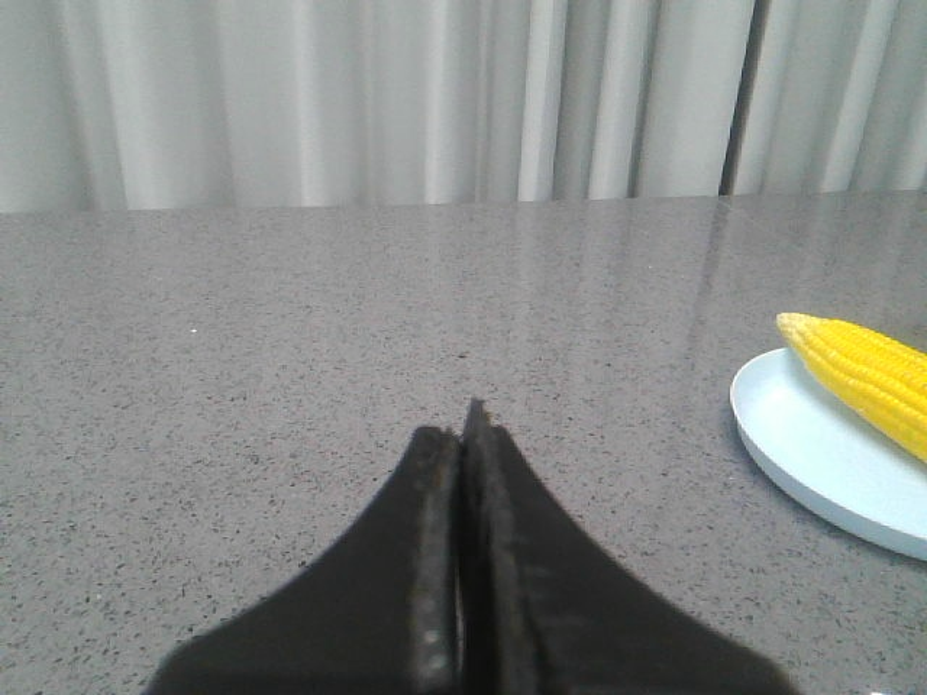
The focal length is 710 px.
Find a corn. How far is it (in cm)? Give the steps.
Position in the image: (874, 372)
Opposite edges: (843, 400), (890, 338)
Apparent span = √((890 - 843)² + (400 - 338)²) = 78 px
True span ≈ 4.6 cm
Depth = focal length · true span / apparent span = 710 · 4.6 / 78 = 41.9 cm
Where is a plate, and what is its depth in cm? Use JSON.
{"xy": [808, 442], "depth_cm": 39.7}
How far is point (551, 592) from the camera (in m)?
0.071
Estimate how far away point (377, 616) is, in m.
0.065
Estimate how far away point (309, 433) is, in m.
0.396
